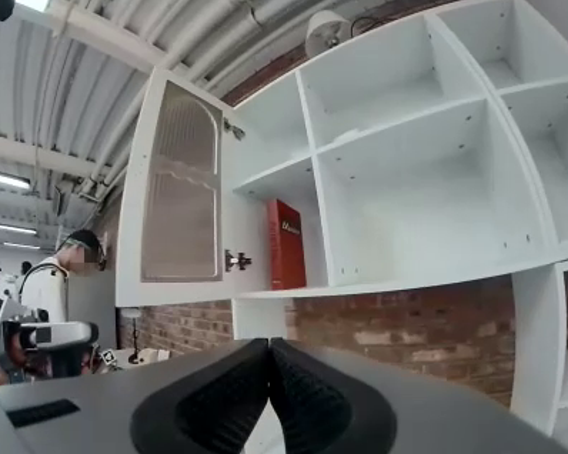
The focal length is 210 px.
**Question:** Estimate depth: the surface at <447, 277>. Tell me briefly.
**Answer:** The camera is 0.311 m from the surface at <447, 277>.

**Question:** So how far away from us is the surface at <216, 126> in this picture? Tell me briefly.
**Answer:** 0.639 m from the camera.

**Question:** The surface at <170, 283> — depth? Tell me briefly.
**Answer:** Depth: 0.417 m.

**Question:** depth check: the surface at <427, 230> vs the surface at <308, 186>, which is farther
Tell me briefly.
**Answer:** Probably the surface at <308, 186>.

